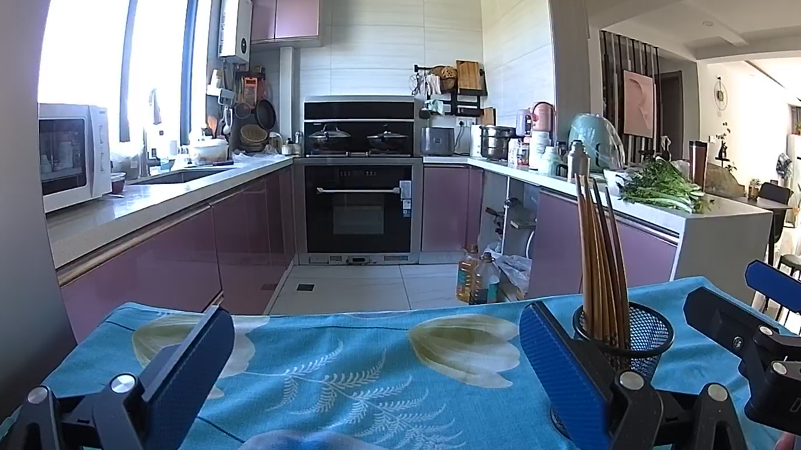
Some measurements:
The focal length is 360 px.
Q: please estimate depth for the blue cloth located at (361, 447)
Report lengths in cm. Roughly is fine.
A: I'd estimate 23 cm.
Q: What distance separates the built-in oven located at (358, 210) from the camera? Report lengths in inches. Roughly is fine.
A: 101 in.
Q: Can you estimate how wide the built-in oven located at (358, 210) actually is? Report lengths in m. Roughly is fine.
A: My estimate is 0.90 m.
